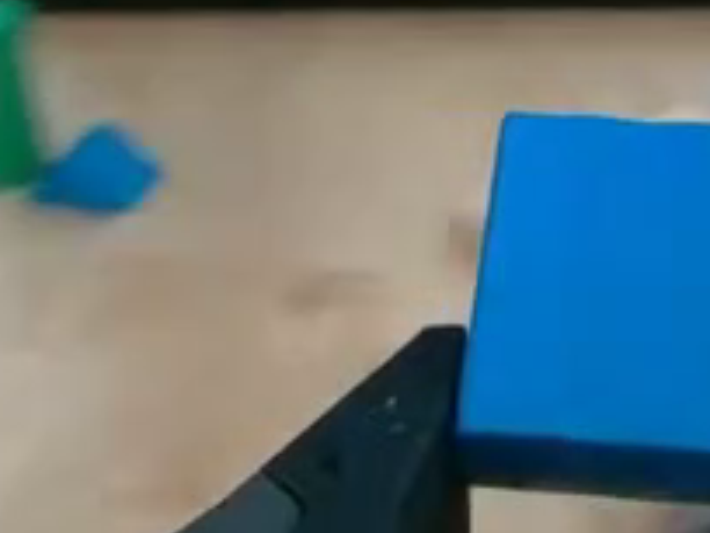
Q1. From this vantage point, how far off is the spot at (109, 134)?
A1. 41.8 cm

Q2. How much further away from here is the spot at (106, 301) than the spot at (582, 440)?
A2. 28.2 cm

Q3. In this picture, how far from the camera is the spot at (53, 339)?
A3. 35.4 cm

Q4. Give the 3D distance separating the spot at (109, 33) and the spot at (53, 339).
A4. 21.8 cm

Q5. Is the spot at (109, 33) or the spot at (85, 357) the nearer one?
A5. the spot at (85, 357)

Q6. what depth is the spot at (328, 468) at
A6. 7.7 cm

